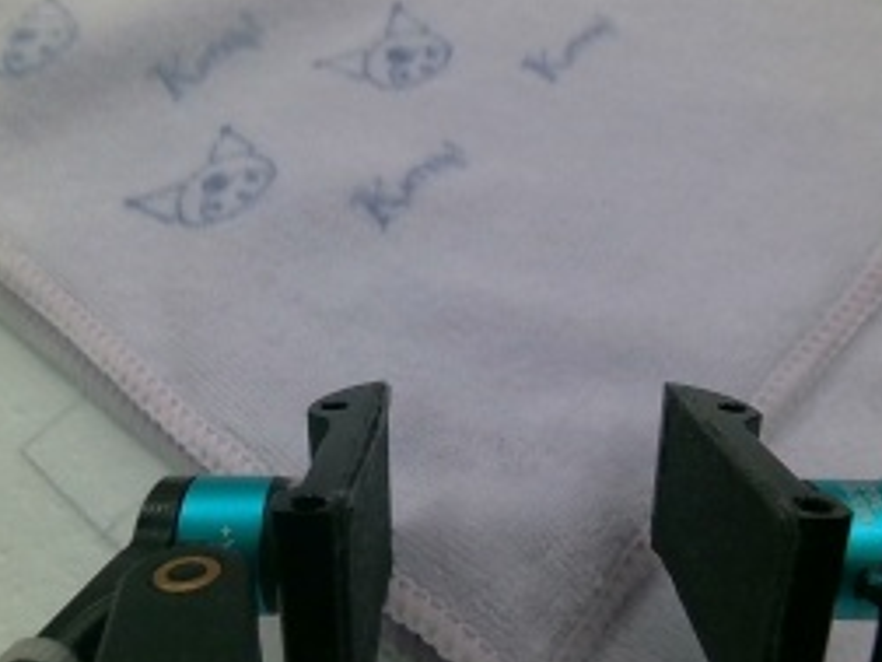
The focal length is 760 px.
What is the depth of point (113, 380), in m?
0.135
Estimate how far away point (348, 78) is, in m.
0.176
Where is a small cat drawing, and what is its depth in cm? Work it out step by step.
Position in the image: (222, 190)
Endpoints: (165, 221), (258, 152)
Span in pixels = √((258 − 165)² + (221 − 152)²) = 116 px
Actual span ≈ 2.5 cm
Depth = focal length × actual span / span in pixels = 760 × 2.5 / 116 = 16.4 cm
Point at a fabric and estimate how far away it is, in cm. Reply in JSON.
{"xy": [526, 204], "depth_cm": 15.6}
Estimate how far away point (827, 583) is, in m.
0.069
